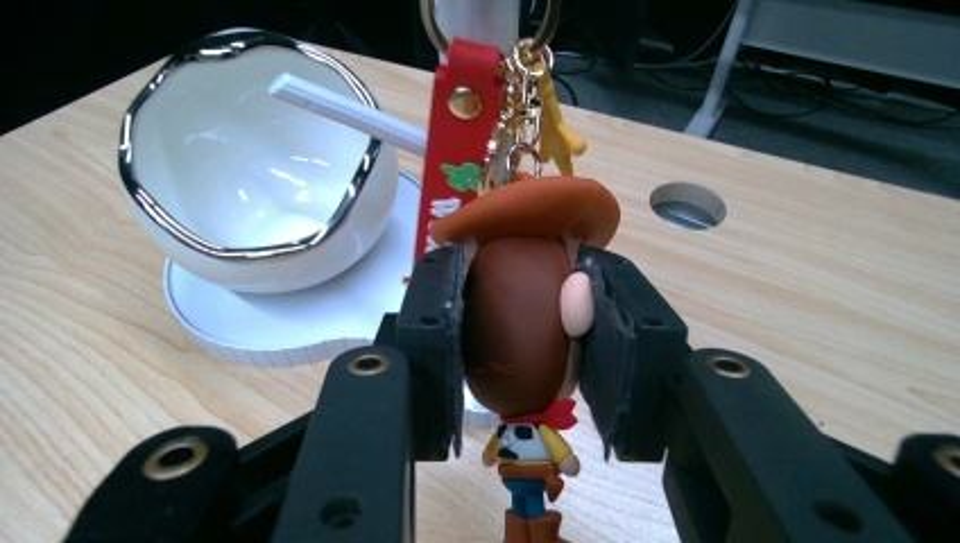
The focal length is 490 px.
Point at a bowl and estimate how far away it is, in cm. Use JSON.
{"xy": [261, 184], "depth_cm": 29.9}
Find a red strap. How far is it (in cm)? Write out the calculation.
Position in the image: (458, 136)
Endpoints: (429, 147), (483, 154)
Apparent span = √((483 - 429)² + (154 - 147)²) = 54 px
Real span ≈ 1.4 cm
Depth = focal length · real span / apparent span = 490 · 1.4 / 54 = 12.7 cm
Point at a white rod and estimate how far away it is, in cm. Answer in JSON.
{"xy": [290, 89], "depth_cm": 12.4}
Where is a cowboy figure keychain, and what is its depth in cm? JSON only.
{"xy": [521, 216], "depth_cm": 9.7}
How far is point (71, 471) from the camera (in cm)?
22.8
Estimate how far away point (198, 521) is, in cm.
5.0
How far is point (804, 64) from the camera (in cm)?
162.4
